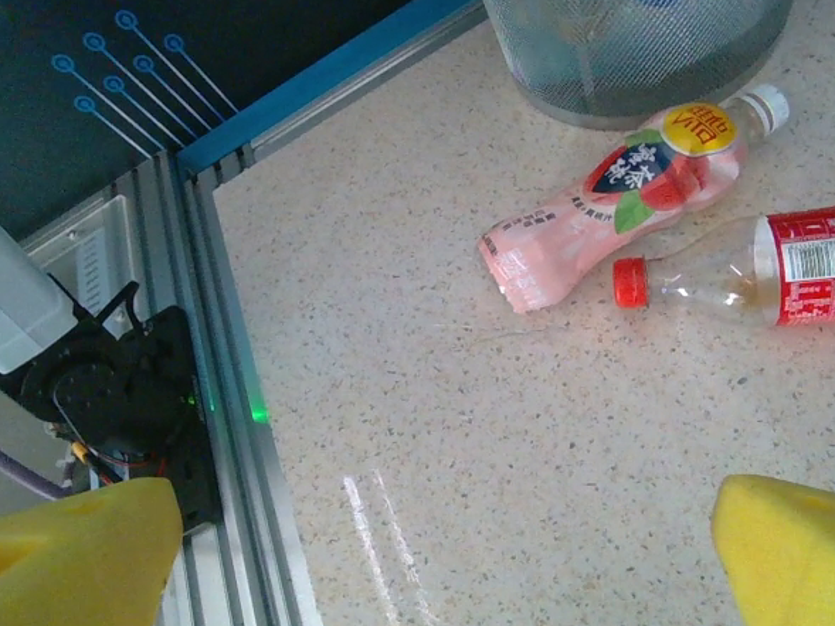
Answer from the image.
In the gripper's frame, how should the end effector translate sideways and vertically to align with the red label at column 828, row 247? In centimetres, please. right by 19.5 centimetres, down by 2.6 centimetres
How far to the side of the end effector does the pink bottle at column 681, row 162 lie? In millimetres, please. right by 140 millimetres
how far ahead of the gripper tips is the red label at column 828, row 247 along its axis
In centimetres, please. about 19.1 centimetres
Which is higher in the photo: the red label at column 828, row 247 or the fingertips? the red label at column 828, row 247
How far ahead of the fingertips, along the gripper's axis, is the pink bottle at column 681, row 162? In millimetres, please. about 256 millimetres
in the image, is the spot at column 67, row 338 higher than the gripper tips yes
